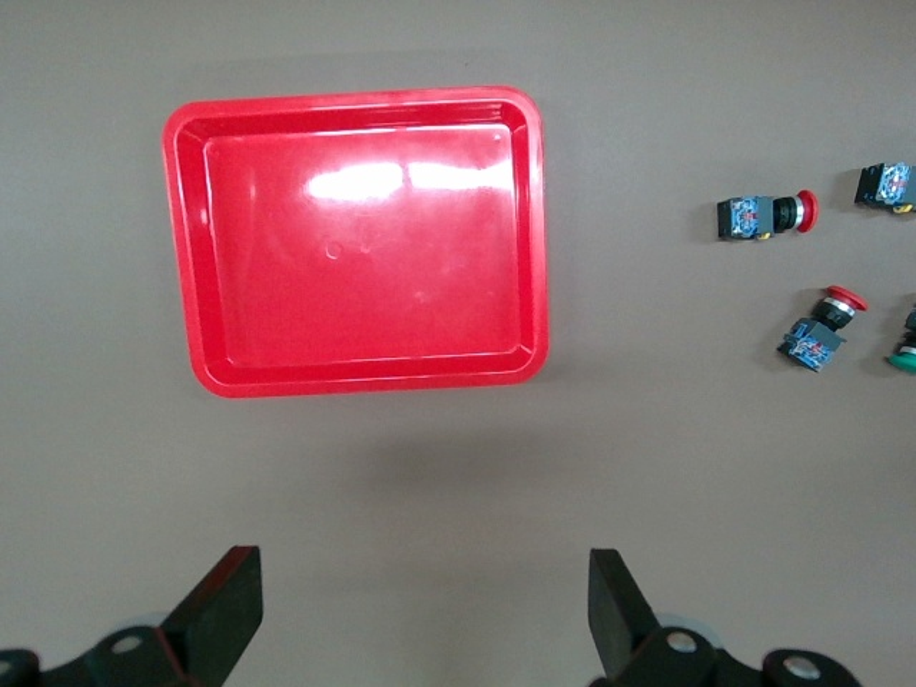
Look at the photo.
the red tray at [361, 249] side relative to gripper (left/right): Left.
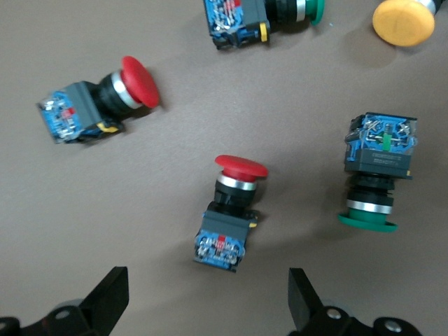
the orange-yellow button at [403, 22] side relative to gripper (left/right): Right.
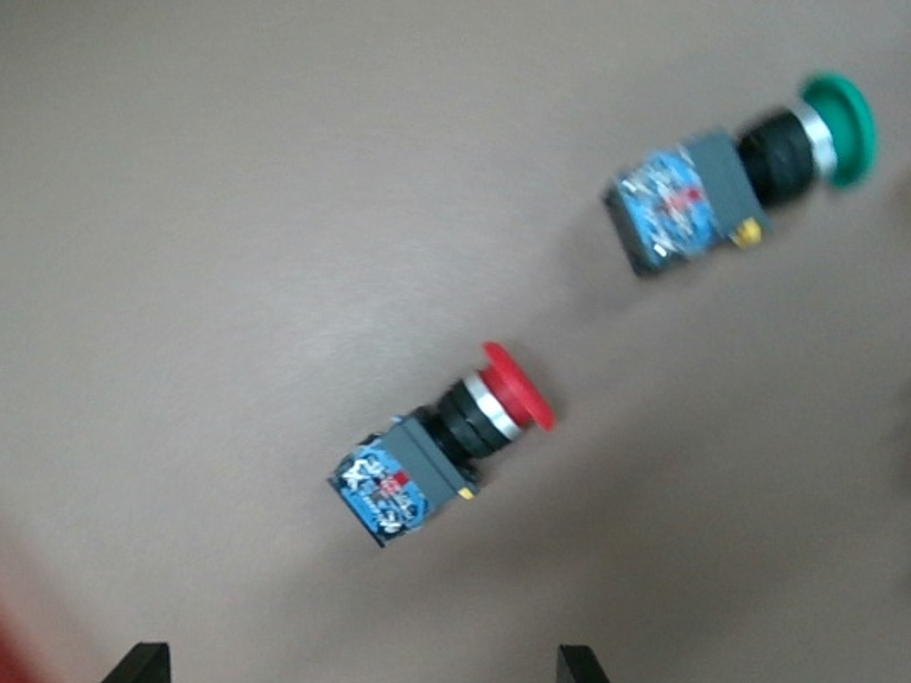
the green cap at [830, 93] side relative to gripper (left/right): Right.
